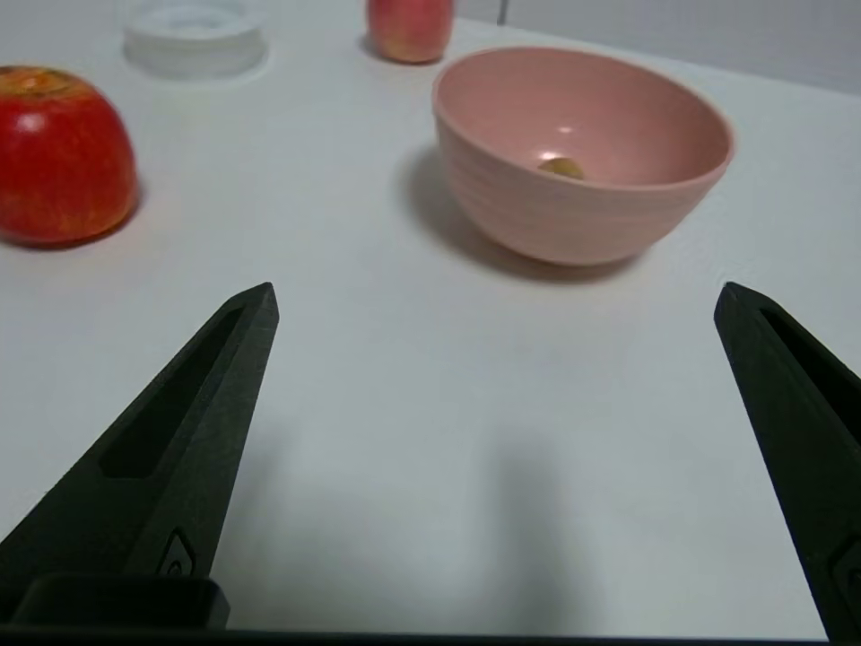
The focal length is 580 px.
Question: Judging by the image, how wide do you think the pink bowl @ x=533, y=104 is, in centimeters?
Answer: 12.4 cm

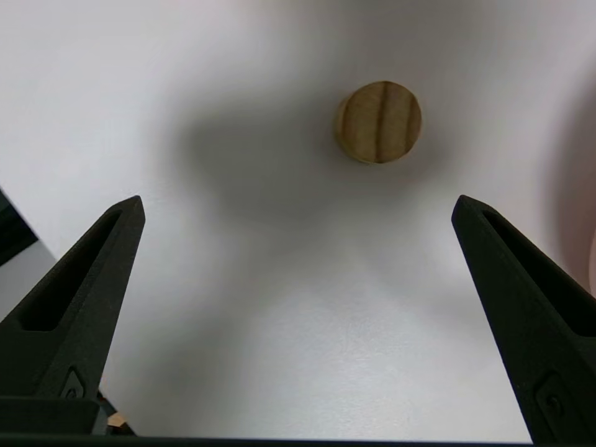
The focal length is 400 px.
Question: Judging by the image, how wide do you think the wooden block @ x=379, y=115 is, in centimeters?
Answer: 3.3 cm

